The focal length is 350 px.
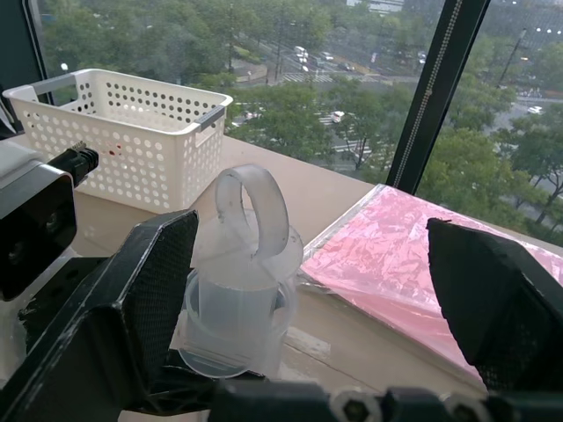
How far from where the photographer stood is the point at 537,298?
0.204ft

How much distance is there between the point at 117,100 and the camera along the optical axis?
0.55 m

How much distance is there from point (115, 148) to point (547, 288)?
431 mm

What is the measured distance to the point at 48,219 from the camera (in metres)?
0.13

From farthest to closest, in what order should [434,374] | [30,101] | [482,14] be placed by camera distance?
[482,14] → [30,101] → [434,374]

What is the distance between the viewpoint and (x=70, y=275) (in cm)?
15.2

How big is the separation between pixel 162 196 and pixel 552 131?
82.7 cm

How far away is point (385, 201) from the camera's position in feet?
1.58

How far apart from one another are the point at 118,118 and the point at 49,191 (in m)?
0.48

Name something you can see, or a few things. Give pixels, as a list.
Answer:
- pink plastic packet (423, 256)

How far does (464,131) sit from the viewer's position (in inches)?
32.07

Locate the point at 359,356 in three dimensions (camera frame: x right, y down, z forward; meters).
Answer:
(0.072, 0.128, 0.302)

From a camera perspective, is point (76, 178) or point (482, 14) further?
point (482, 14)

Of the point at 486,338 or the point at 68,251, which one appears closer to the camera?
the point at 486,338

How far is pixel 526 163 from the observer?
802 millimetres

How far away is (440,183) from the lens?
0.88 meters

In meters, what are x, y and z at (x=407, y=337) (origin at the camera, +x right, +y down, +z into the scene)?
(0.121, 0.117, 0.317)
